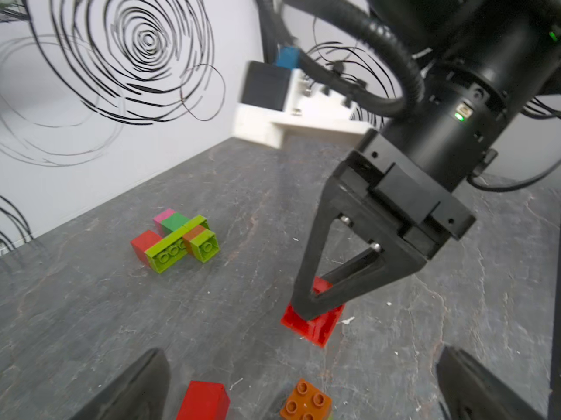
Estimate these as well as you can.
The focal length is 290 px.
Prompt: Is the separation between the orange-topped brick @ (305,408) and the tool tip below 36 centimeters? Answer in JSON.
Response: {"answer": true}

